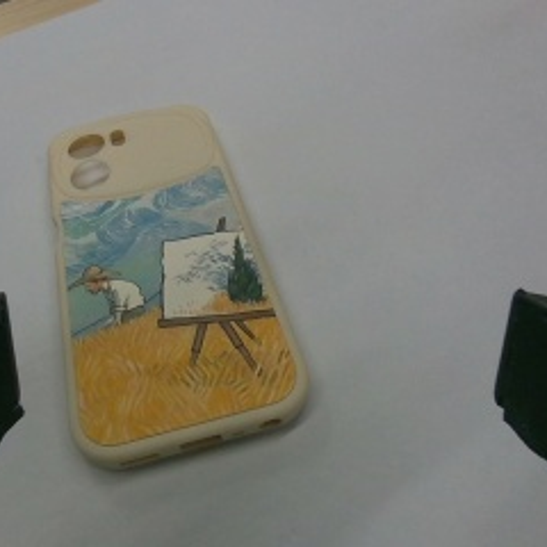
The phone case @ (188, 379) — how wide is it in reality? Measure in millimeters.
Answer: around 79 millimeters
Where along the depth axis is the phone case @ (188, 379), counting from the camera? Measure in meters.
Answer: around 0.169 meters
